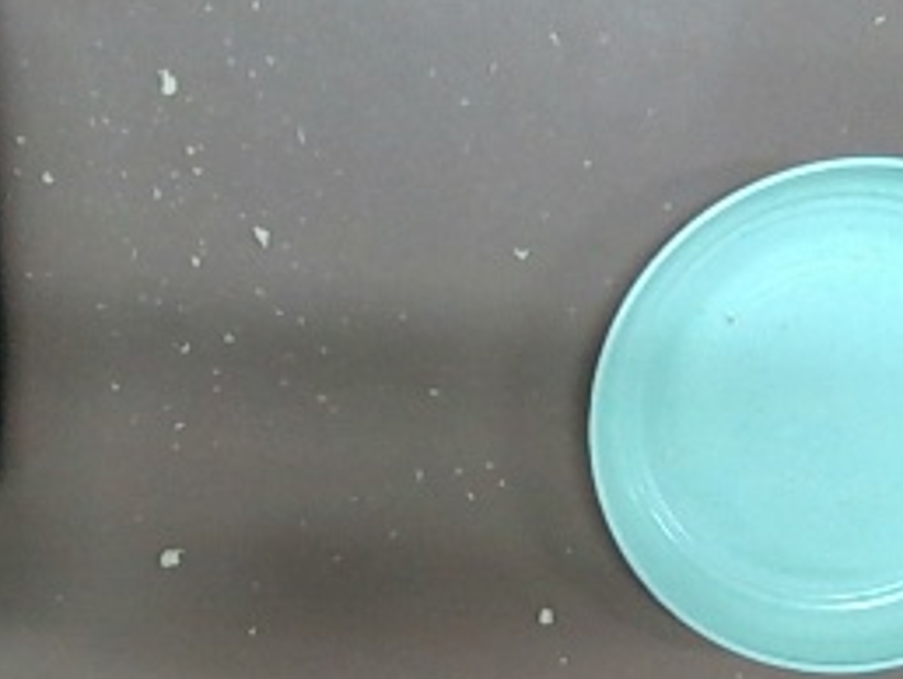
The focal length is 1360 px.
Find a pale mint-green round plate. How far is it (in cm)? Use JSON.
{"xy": [859, 376], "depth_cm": 52.2}
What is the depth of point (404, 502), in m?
0.538
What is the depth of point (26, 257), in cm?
51.6
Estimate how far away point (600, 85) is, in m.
0.504
